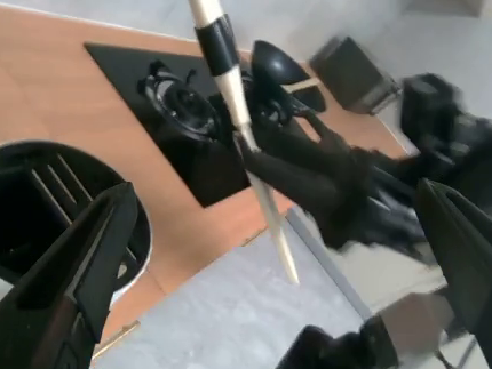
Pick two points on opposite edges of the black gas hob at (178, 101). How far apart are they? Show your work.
Real size ≈ 41.3 cm
Edges: (140, 49), (243, 188)
Size in pixels = sqrt((243 - 140)^2 + (188 - 49)^2) = 173 px
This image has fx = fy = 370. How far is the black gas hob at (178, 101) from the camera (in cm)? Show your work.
Distance = focal length * real size / size in pixels = 370 * 41.3 / 173 = 88.3 cm
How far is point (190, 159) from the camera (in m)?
0.798
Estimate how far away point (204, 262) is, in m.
0.657
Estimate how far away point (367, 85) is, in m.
1.717
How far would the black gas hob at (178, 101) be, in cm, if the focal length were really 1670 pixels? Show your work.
Distance = focal length * real size / size in pixels = 1670 * 41.3 / 173 = 398.7 cm
